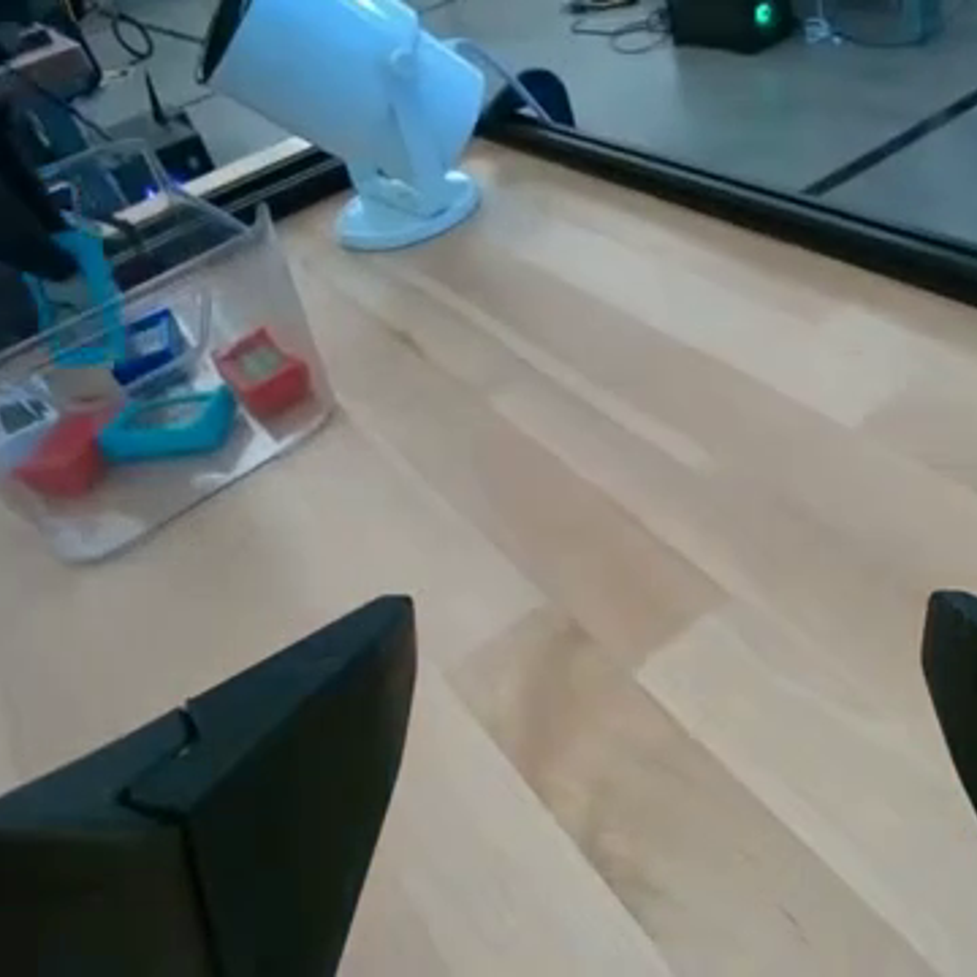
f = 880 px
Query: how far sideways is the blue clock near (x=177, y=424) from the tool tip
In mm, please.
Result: 220mm to the left
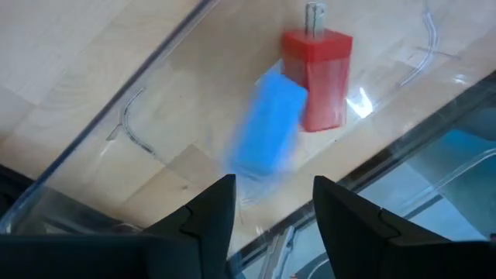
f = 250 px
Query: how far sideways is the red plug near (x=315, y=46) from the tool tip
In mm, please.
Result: 26mm to the right
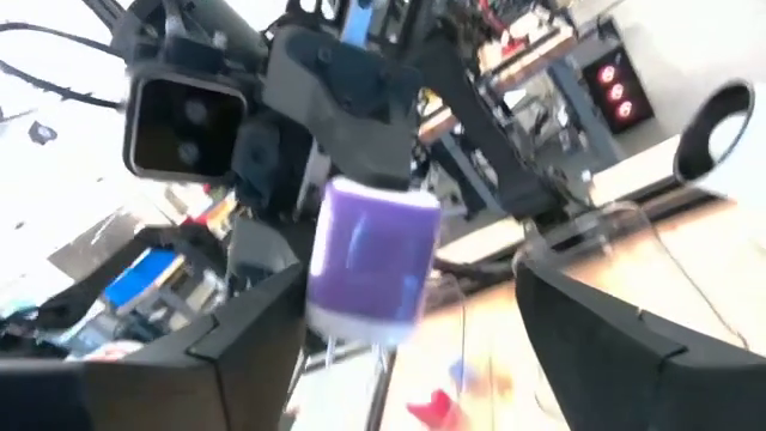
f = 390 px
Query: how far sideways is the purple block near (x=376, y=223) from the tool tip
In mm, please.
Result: 12mm to the left
